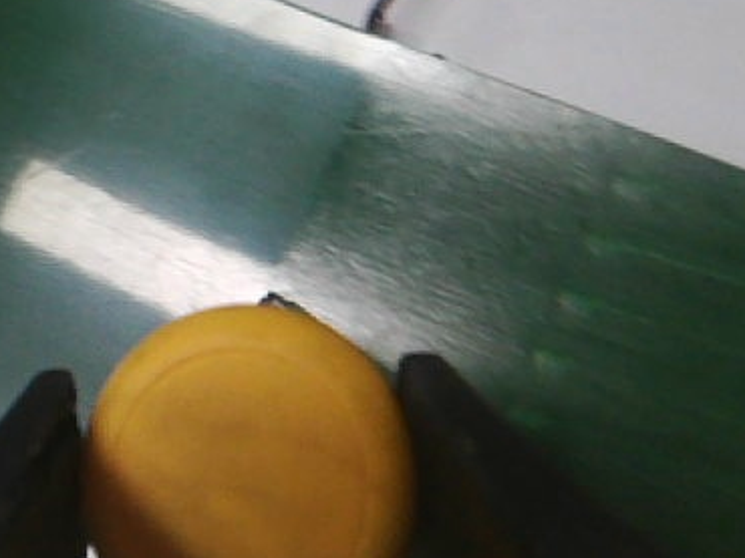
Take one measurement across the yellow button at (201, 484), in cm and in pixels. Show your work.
Physical size: about 3.4 cm
Edges: (85, 484), (411, 484)
Size in pixels = 411 - 85 = 326 px
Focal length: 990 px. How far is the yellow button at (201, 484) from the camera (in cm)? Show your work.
Depth = focal length * physical size / size in pixels = 990 * 3.4 / 326 = 10.3 cm
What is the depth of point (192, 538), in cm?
9.9
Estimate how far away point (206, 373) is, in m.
0.104
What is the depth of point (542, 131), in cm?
23.8
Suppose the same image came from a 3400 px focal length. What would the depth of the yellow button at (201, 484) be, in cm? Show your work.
Depth = focal length * physical size / size in pixels = 3400 * 3.4 / 326 = 35.5 cm
